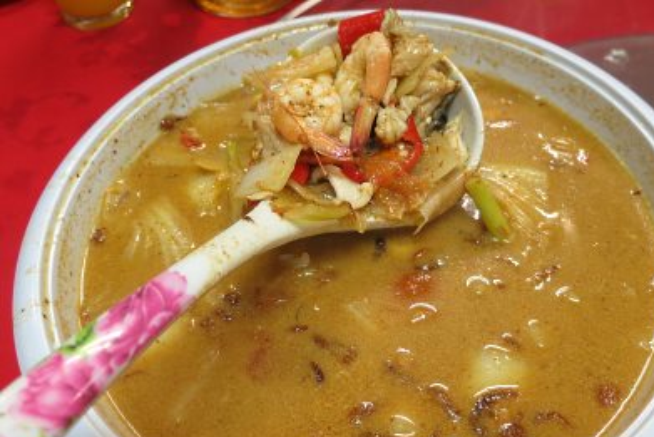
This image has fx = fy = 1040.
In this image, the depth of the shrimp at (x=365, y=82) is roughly 38.5 cm.
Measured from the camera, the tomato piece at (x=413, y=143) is 38.7 cm away.
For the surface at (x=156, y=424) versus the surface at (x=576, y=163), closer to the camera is the surface at (x=156, y=424).
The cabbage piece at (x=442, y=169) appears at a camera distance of 38.8 cm.
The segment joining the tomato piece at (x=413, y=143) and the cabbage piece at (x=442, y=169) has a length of 1.4 cm.
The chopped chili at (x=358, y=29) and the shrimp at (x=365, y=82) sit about 3.3 cm from each other.
